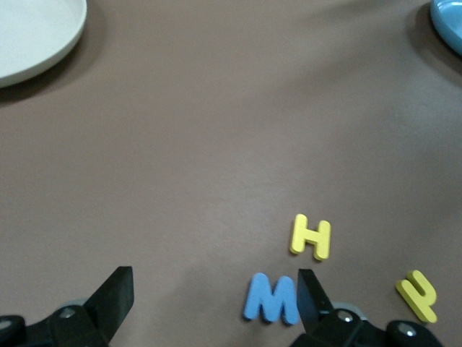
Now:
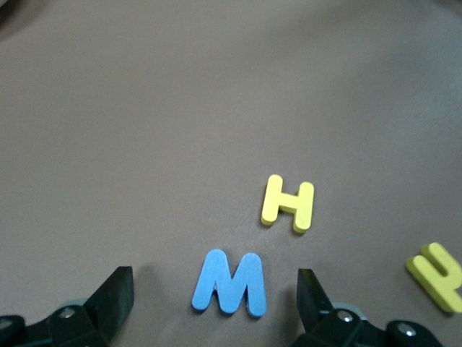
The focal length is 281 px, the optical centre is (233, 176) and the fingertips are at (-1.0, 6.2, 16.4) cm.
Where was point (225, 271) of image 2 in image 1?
[267, 289]
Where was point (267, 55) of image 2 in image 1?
[288, 105]
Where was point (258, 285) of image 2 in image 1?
[291, 301]
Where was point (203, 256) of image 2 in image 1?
[249, 277]
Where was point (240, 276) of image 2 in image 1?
[278, 293]
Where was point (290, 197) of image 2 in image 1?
[312, 232]
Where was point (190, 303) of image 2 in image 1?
[242, 314]
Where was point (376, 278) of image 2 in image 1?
[374, 296]
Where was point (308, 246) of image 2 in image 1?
[325, 271]
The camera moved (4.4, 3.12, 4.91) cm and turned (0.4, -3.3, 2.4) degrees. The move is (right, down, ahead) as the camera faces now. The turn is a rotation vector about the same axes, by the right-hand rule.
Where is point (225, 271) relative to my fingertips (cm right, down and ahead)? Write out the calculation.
Same point in image 1: (267, 289)
Lens distortion: small
Corrected for the turn = (267, 289) rotated by (-0.4, 3.3, -2.4) degrees = (288, 290)
Shift in x = 288 - 225 = 63 px
Pixels from centre = 288 - 233 = 55 px
Depth = (focal length * move right - pixels from centre * move ahead) / shift = (281 * 4.4 - 55 * 4.91) / 63 = (1236.4 - 270.05) / 63 = 966.35 / 63 = 15.3 cm
Right of the camera = (x - centre x) * depth / focal length = (225 - 233) * 15.3 / 281 = -0.4 cm
Down from the camera = (y - centre y) * depth / focal length = (271 - 176) * 15.3 / 281 = 5.2 cm
From the fingertips = (right, down, depth) - fingertips = (-0.4, 5.2, 15.3) - (-1.0, 6.2, 16.4) = (0.6, -1.0, -1.1) cm
Between the fingers? maybe
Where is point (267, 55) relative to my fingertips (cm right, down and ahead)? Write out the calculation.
Same point in image 1: (288, 105)
Lens distortion: small
Corrected for the turn = (288, 105) rotated by (-0.4, 3.3, -2.4) degrees = (302, 104)
Shift in y = 104 - 55 = 49 px
Pixels from centre = 104 - 176 = -72 px
Depth = (focal length * move down - pixels from centre * move ahead) / shift = (281 * 3.12 - (-72) * 4.91) / 49 = (876.72 - (-353.52)) / 49 = 1230.24 / 49 = 25.1 cm
Right of the camera = (x - centre x) * depth / focal length = (267 - 233) * 25.1 / 281 = 3.0 cm
Down from the camera = (y - centre y) * depth / focal length = (55 - 176) * 25.1 / 281 = -10.8 cm
From the fingertips = (right, down, depth) - fingertips = (3.0, -10.8, 25.1) - (-1.0, 6.2, 16.4) = (4.0, -17.0, 8.7) cm
Between the fingers? no
